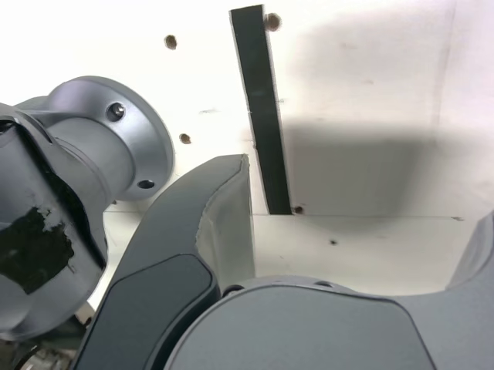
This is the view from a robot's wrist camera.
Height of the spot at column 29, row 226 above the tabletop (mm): 106
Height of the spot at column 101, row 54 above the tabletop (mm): 0
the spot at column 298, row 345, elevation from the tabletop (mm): 160
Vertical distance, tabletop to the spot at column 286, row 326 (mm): 157
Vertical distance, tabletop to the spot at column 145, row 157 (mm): 18
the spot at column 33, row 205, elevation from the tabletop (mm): 99
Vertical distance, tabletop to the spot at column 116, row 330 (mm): 162
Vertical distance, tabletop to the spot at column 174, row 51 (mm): 0
